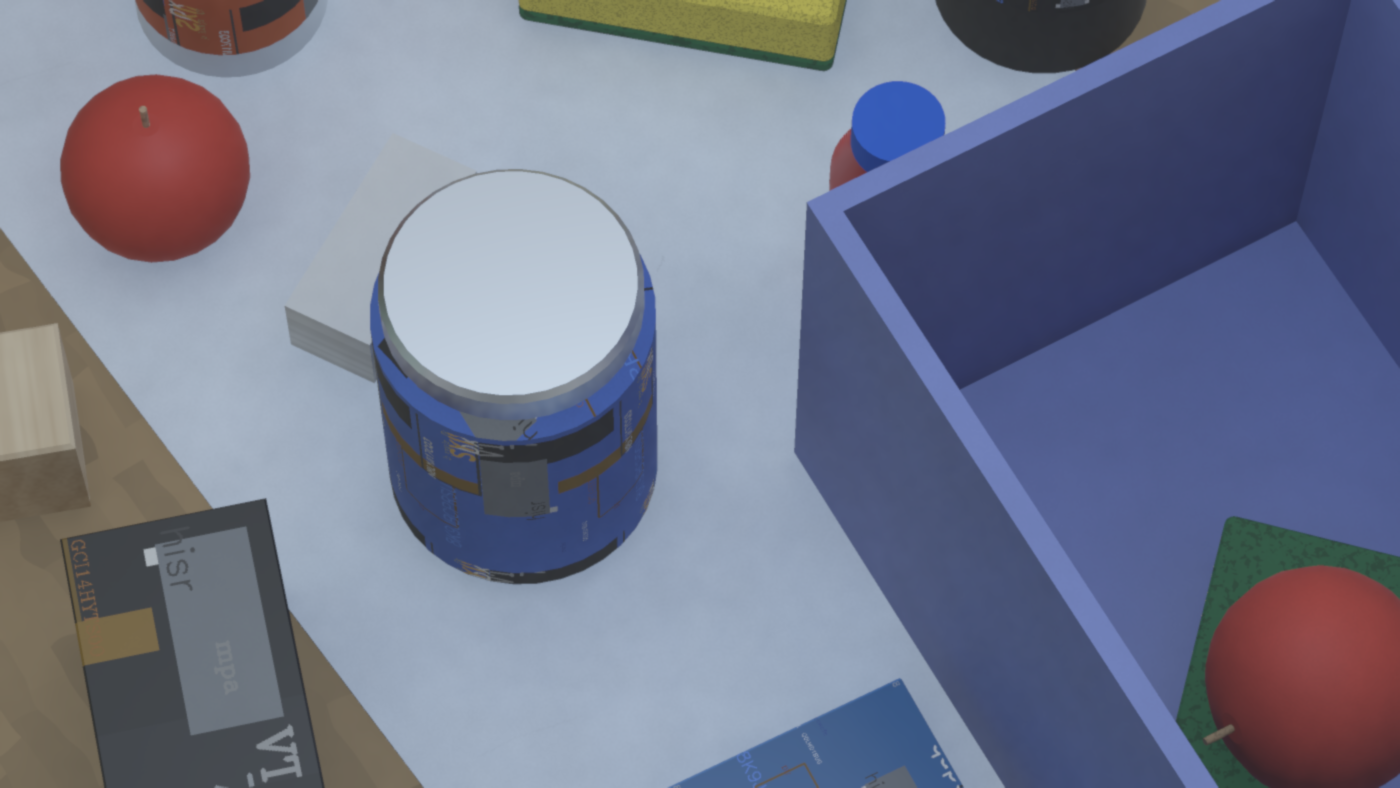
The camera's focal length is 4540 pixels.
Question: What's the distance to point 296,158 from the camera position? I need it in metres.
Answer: 1.56

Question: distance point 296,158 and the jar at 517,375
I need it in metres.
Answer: 0.22

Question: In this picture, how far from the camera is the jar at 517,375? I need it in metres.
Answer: 1.37

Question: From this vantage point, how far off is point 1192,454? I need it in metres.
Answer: 1.51

